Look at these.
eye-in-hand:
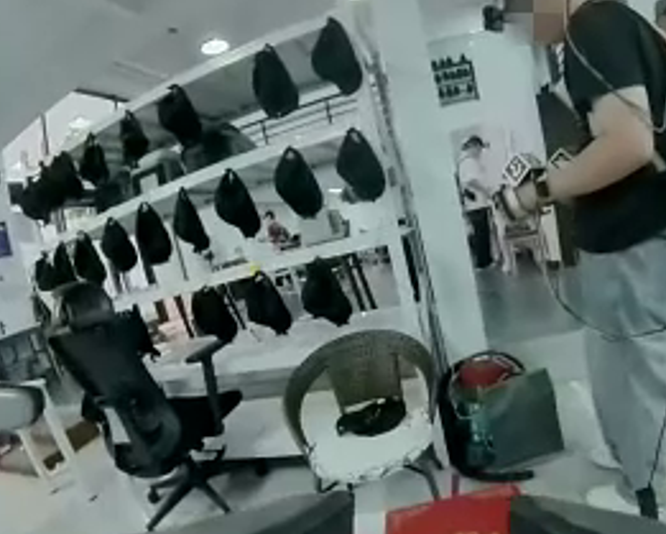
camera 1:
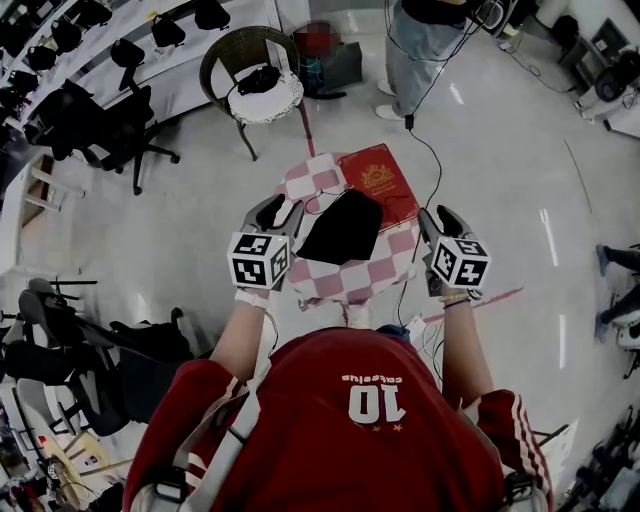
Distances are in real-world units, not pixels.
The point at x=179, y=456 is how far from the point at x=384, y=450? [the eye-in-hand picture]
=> Approx. 3.1 ft
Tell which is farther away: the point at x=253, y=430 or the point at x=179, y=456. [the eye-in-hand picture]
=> The point at x=253, y=430
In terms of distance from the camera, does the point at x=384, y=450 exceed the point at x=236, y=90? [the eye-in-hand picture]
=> No
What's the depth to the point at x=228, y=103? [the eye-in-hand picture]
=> Approx. 6.5 ft
